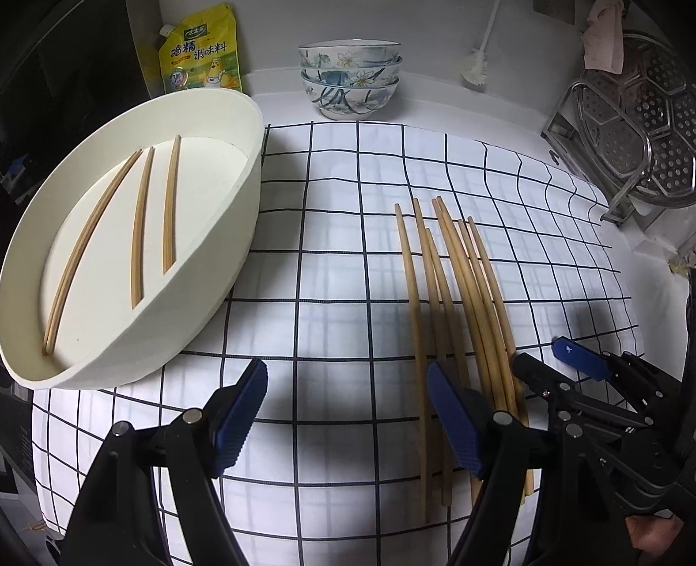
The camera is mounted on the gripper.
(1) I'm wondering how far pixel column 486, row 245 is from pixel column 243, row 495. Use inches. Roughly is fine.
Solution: Around 10 inches
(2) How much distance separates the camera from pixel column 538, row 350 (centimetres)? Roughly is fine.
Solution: Around 17 centimetres
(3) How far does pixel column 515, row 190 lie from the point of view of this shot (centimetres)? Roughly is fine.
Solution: Around 25 centimetres
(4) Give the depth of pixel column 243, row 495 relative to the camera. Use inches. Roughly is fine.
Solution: Around 4 inches
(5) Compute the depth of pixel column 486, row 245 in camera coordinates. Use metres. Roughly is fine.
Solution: Around 0.21 metres
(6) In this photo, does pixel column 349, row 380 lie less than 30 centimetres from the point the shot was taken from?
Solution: Yes
